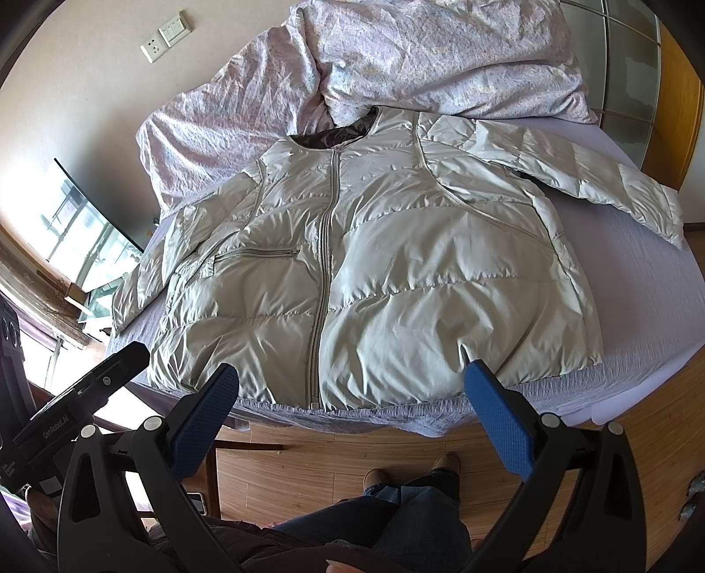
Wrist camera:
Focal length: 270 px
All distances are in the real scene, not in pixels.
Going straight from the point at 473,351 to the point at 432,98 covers four hundred seventy-three millimetres.
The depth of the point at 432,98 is four hundred seven millimetres.
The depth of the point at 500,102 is three hundred fifty-eight millimetres.
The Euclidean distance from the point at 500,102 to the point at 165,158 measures seven hundred thirty-three millimetres.
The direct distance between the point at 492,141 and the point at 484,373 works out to three hundred fifty-one millimetres.
